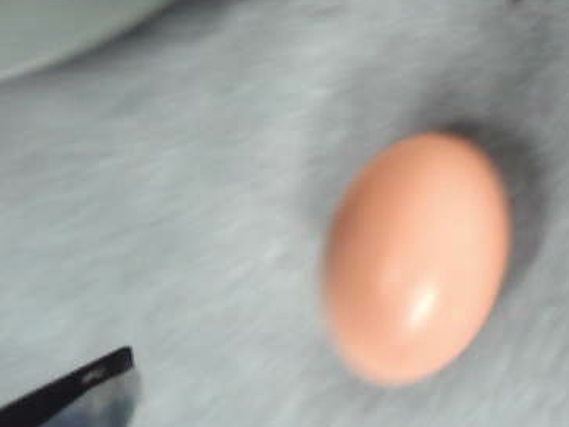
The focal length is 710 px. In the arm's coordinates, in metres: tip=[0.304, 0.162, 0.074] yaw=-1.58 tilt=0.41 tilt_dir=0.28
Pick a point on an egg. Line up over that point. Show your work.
Egg: pixel (416, 251)
Spot straight below the gripper: (403, 344)
Gap right in the image ≈ 0.003 m
Gap up in the image ≈ 0.021 m
Image right, in the arm's axes = (cos(yaw), sin(yaw)) = (cos(-1.58), sin(-1.58)) = (-0.009, -1.000)
Image up, in the arm's axes = (-sin(yaw), cos(yaw)) = (1.000, -0.009)
Move = gap right * image right + gap up * image up = 0.003 * (-0.009, -1.000) + 0.021 * (1.000, -0.009) = (0.021, -0.003) m
Goal = tip + move = (0.304, 0.162) + (0.021, -0.003) = (0.325, 0.159) m
Distance to move = sqrt(0.021^2 + (-0.003)^2) = 0.021 m
Lined up before the move (within 0.02 m)? 0.021 >= 0.02, so no
